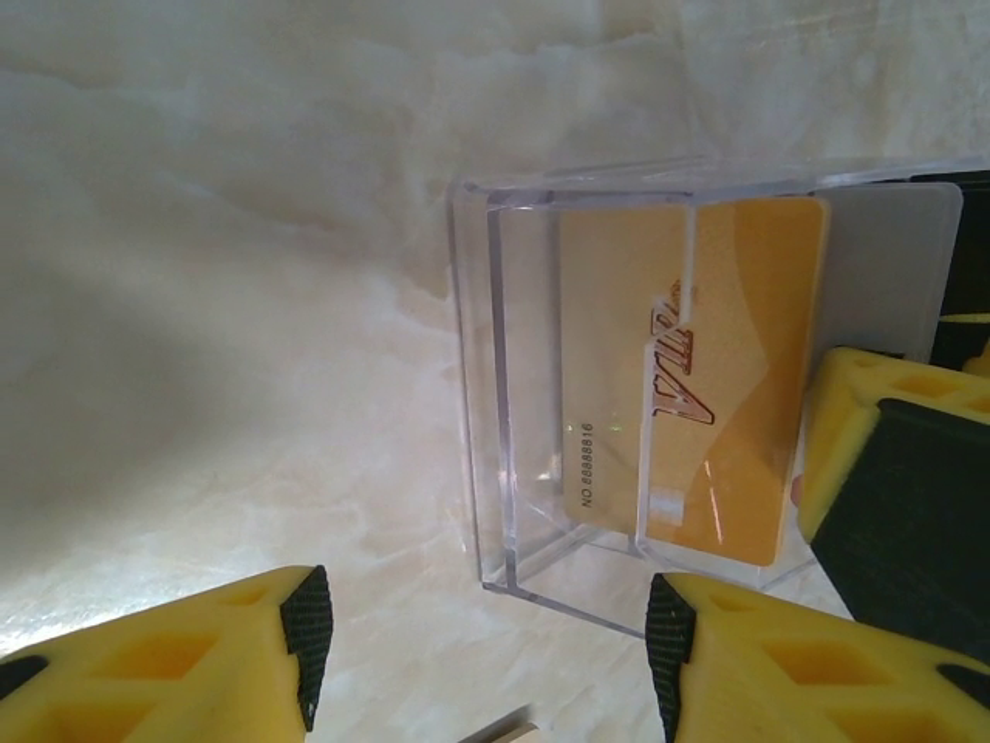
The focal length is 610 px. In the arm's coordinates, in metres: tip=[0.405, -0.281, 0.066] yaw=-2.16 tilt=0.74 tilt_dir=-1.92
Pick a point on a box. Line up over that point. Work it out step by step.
Box: at (652, 310)
Spot straight below the gripper: (337, 488)
Offset right in the image ≈ 0.065 m
Offset up in the image ≈ 0.035 m
Image right, in the arm's axes = (cos(yaw), sin(yaw)) = (cos(-2.16), sin(-2.16)) = (-0.556, -0.831)
Image up, in the arm's axes = (-sin(yaw), cos(yaw)) = (0.831, -0.556)
Move = offset right × image right + offset up × image up = 0.065 × (-0.556, -0.831) + 0.035 × (0.831, -0.556) = (-0.007, -0.073) m
Goal = tip + move = (0.405, -0.281) + (-0.007, -0.073) = (0.398, -0.354) m
Length of the move = √((-0.007)² + (-0.073)²) = 0.073 m
Lined up already (within 0.02 m)? 0.073 ≥ 0.02, so no
